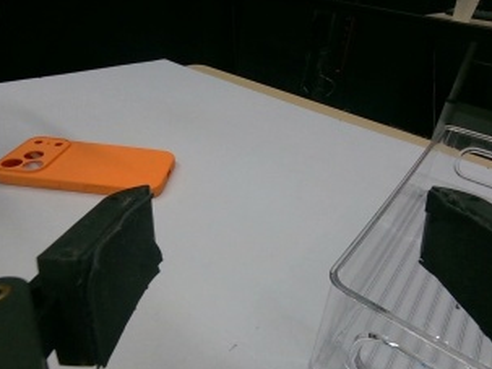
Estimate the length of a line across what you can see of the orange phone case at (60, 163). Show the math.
Real size ≈ 15.2 cm
Edges: (2, 157), (168, 175)
Size in pixels = √((168 - 2)² + (175 - 157)²) = 167 px
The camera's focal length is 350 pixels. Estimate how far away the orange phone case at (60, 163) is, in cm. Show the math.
Distance from the camera = focal length · real size / size in pixels = 350 · 15.2 / 167 = 31.9 cm
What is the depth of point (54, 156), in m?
0.334
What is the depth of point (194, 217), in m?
0.299
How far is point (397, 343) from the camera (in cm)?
13.7
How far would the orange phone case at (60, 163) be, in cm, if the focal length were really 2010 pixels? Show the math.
Distance from the camera = focal length · real size / size in pixels = 2010 · 15.2 / 167 = 182.9 cm
